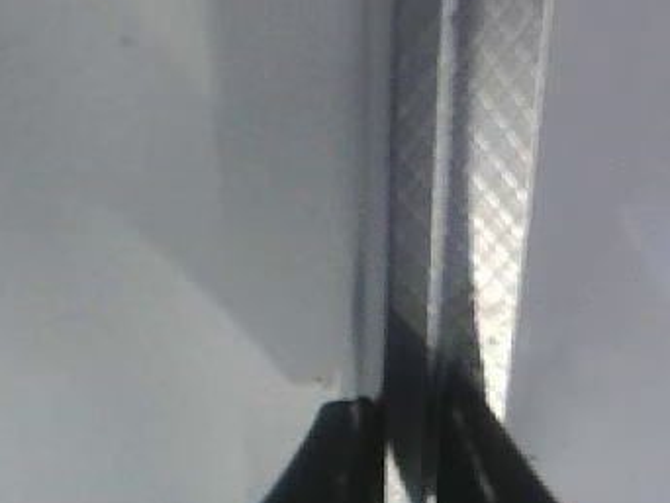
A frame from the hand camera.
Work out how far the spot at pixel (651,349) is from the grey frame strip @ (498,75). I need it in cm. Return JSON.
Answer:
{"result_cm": 4.7}
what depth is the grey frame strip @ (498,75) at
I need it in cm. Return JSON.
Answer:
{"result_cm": 10.5}
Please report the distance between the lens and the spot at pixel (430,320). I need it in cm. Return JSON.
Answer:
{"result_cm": 11.8}
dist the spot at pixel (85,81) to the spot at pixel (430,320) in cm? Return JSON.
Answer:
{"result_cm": 4.9}
